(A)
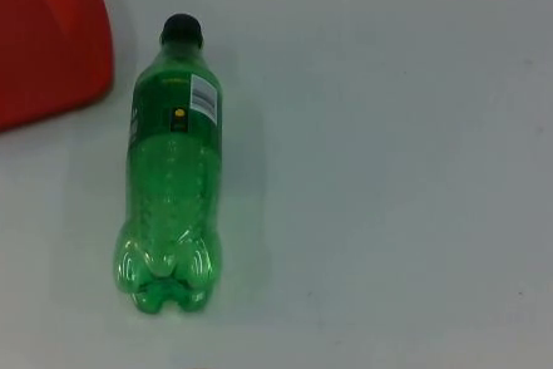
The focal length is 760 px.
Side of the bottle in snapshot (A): left.
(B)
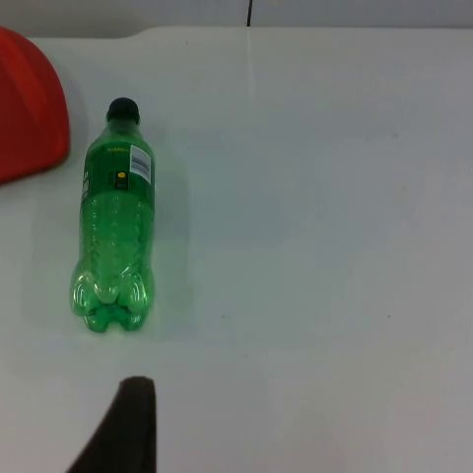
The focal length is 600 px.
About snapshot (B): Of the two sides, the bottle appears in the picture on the left.
